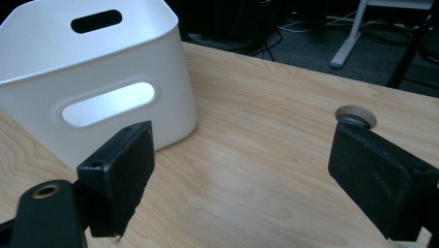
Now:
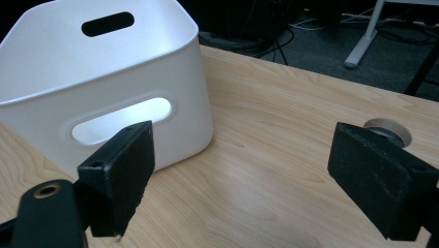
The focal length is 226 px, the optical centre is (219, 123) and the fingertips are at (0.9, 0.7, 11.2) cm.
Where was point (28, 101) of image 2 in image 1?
[19, 83]
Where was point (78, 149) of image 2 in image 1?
[68, 131]
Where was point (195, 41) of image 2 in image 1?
[176, 30]
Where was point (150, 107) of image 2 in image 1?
[135, 92]
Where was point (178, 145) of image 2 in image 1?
[163, 130]
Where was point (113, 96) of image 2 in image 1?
[100, 79]
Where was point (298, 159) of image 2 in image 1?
[275, 142]
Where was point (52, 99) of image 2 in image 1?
[43, 81]
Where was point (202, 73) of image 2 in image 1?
[184, 61]
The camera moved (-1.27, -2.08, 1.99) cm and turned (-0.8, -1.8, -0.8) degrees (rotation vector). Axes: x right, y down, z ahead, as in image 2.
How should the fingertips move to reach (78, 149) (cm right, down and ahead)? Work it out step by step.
Match in image 1: (68, 131)
Lens distortion: small
With the camera's turn undone = (68, 131) rotated by (0.8, 1.8, 0.8) degrees = (78, 126)
Parallax in y = 126 - 149 = -23 px
Pixels from centre = 126 - 123 = 3 px
Depth = (focal length * move down - pixels from centre * move ahead) / parallax = (226 * (-2.08) - 3 * 1.99) / (-23) = (-470.08 - 5.97) / (-23) = -476.05 / (-23) = 20.7 cm
Right of the camera = (x - centre x) * depth / focal length = (78 - 219) * 20.7 / 226 = -12.9 cm
Down from the camera = (y - centre y) * depth / focal length = (149 - 123) * 20.7 / 226 = 2.4 cm
From the fingertips = (right, down, depth) - fingertips = (-12.9, 2.4, 20.7) - (0.9, 0.7, 11.2) = (-13.8, 1.7, 9.5) cm
Between the fingers? no
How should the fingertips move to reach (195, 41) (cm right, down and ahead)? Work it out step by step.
Match in image 1: (176, 30)
Lens distortion: small
With the camera's turn undone = (176, 30) rotated by (0.8, 1.8, 0.8) degrees = (184, 26)
Parallax in y = 26 - 41 = -15 px
Pixels from centre = 26 - 123 = -97 px
Depth = (focal length * move down - pixels from centre * move ahead) / parallax = (226 * (-2.08) - (-97) * 1.99) / (-15) = (-470.08 - (-193.03)) / (-15) = -277.05 / (-15) = 18.5 cm
Right of the camera = (x - centre x) * depth / focal length = (195 - 219) * 18.5 / 226 = -2.0 cm
Down from the camera = (y - centre y) * depth / focal length = (41 - 123) * 18.5 / 226 = -6.7 cm
From the fingertips = (right, down, depth) - fingertips = (-2.0, -6.7, 18.5) - (0.9, 0.7, 11.2) = (-2.9, -7.4, 7.3) cm
Between the fingers? no
